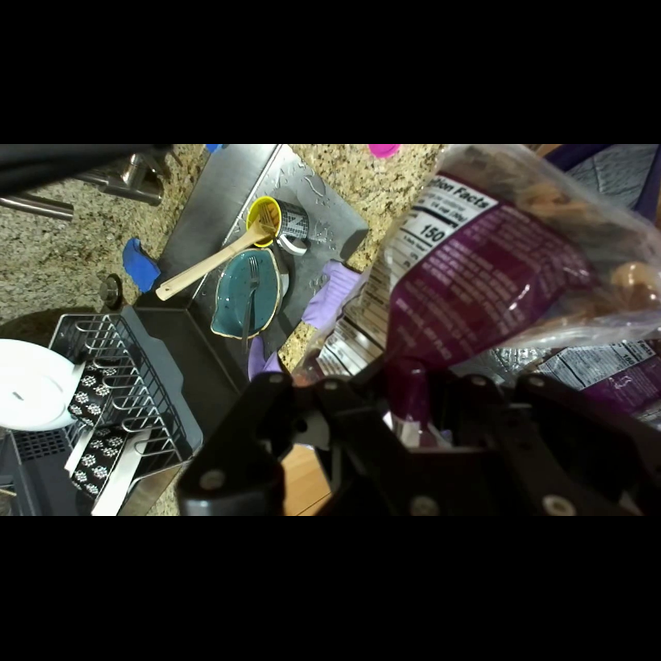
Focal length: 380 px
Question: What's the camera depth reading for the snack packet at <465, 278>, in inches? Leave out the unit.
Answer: 5.5

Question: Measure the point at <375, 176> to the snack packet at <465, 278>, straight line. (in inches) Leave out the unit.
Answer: 15.7

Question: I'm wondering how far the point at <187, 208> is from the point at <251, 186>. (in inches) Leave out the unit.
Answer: 5.8

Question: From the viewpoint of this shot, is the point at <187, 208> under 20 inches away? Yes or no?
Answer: no

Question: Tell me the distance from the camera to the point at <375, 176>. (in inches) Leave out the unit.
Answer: 19.5

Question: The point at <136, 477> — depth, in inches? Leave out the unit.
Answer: 24.3

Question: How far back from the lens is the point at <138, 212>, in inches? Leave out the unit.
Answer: 32.8

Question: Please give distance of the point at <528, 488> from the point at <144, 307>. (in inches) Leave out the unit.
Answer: 37.5

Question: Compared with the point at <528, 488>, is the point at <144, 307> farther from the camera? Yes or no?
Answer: yes

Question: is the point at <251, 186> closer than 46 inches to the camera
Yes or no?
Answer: yes

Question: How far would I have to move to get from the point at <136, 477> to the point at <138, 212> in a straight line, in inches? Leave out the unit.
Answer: 21.8

